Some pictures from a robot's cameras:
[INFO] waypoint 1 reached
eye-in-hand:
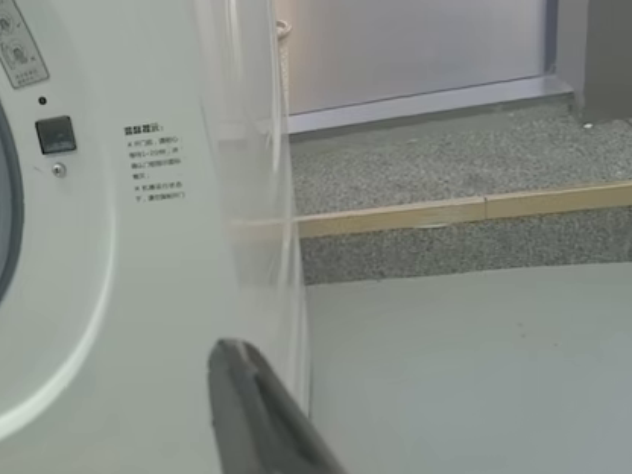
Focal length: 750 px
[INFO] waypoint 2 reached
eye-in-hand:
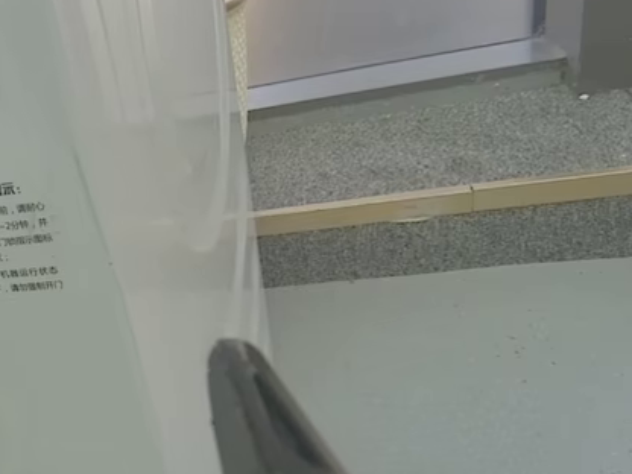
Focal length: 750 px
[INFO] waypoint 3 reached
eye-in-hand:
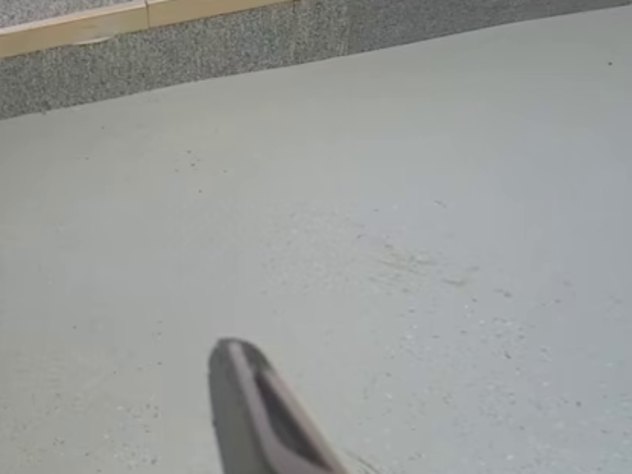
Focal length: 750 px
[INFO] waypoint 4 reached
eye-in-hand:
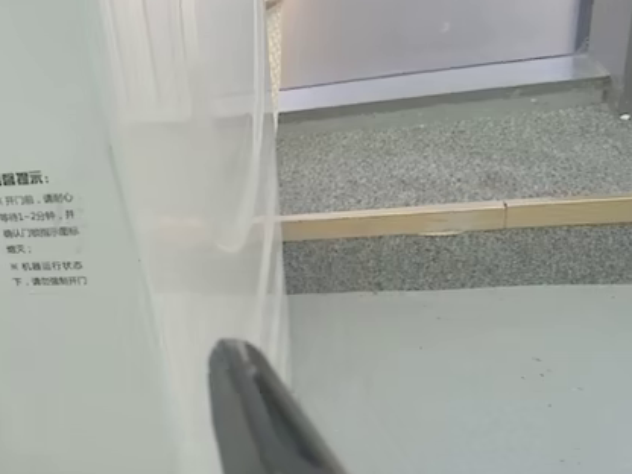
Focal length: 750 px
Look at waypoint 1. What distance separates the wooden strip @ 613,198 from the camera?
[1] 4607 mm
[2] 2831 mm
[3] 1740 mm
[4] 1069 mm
[4]

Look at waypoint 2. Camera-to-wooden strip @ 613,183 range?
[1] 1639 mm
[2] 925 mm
[2]

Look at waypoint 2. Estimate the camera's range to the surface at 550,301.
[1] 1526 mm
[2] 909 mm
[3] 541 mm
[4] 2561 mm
[2]

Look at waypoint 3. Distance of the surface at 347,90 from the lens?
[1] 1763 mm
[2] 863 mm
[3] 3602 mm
[2]

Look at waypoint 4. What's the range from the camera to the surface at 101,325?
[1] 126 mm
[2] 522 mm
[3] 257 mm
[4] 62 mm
[3]

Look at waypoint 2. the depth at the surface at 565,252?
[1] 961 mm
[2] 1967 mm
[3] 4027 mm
[1]

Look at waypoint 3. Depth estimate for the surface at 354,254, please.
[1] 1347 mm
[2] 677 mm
[2]

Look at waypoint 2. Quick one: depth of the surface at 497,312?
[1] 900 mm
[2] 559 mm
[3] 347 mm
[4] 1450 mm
[1]

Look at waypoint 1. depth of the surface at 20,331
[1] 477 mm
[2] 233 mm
[1]

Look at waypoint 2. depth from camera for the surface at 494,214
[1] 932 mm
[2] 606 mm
[1]

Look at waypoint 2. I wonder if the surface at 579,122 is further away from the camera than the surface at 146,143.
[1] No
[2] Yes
[2]

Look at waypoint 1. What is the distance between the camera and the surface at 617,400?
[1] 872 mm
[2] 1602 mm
[1]

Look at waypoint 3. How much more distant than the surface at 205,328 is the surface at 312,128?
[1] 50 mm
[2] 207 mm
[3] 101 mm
[2]

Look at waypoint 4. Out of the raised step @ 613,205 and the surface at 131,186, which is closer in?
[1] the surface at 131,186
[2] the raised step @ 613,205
[1]

